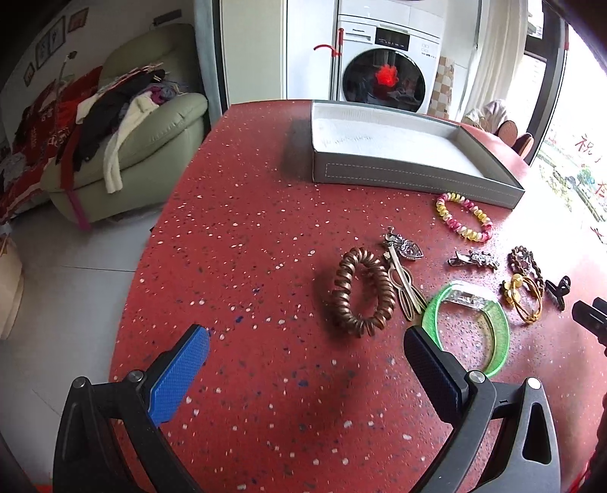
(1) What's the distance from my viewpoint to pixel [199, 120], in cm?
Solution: Its depth is about 83.5cm.
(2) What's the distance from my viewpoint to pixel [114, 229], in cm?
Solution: Its depth is about 94.0cm.
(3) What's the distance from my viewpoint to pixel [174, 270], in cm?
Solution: Its depth is about 16.3cm.
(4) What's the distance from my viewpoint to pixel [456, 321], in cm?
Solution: Its depth is about 13.8cm.
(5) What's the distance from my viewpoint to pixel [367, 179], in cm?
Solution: Its depth is about 21.8cm.
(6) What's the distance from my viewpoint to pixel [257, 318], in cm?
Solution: Its depth is about 14.3cm.
